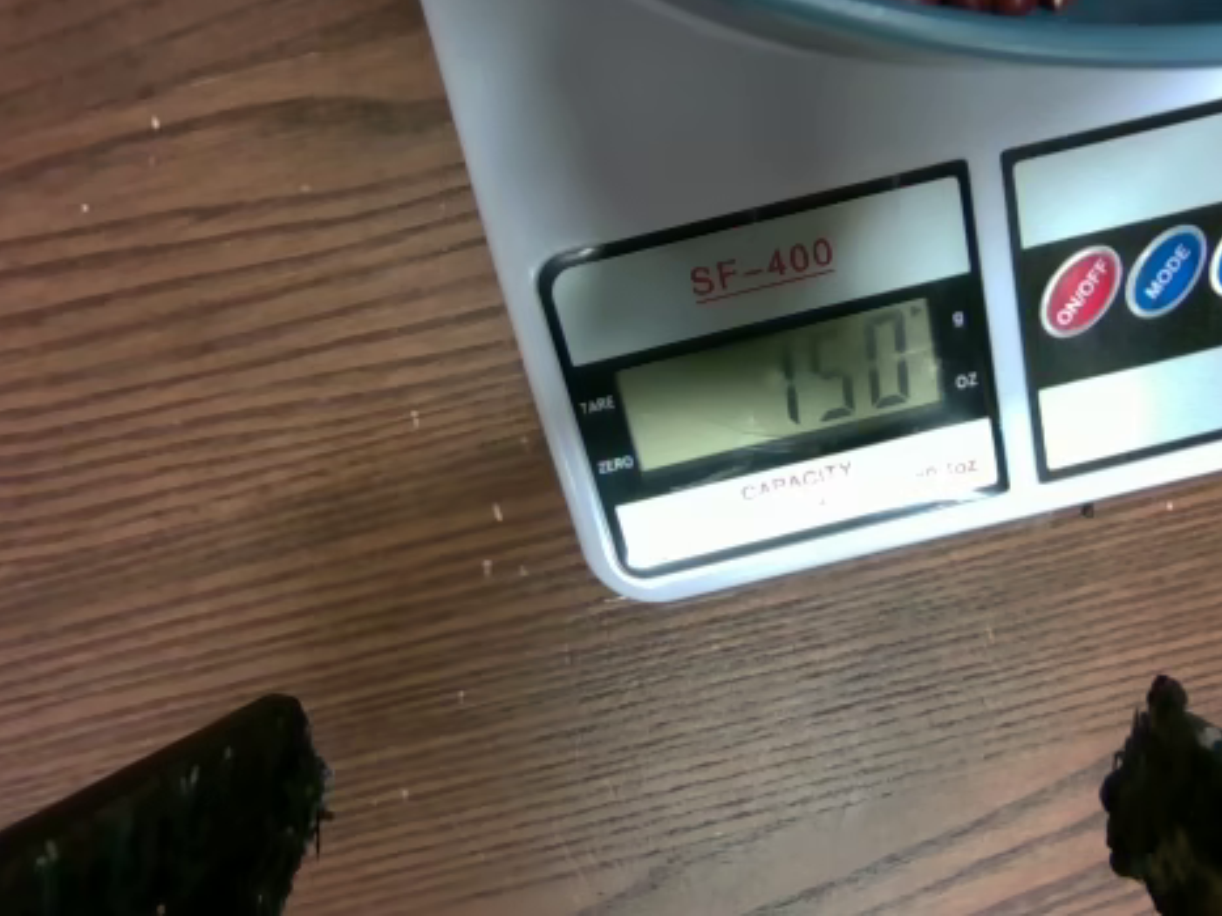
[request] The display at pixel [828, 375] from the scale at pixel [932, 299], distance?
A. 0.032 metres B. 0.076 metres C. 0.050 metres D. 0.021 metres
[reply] D
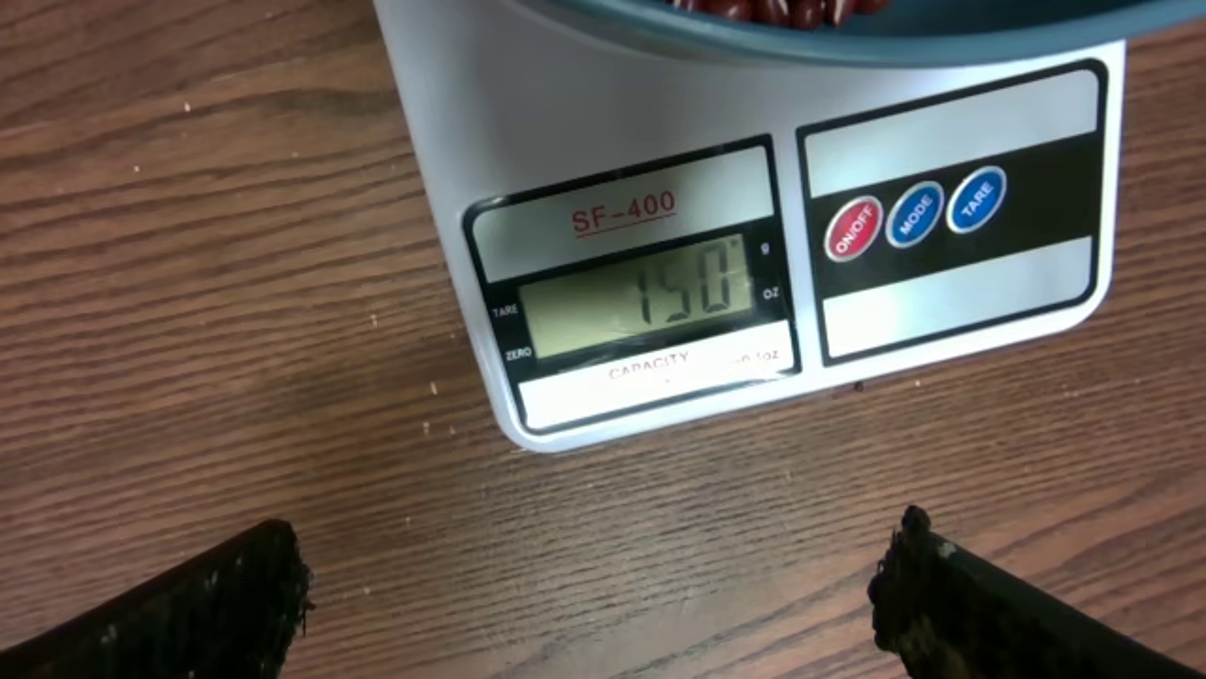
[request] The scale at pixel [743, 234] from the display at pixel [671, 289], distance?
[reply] 0.020 metres
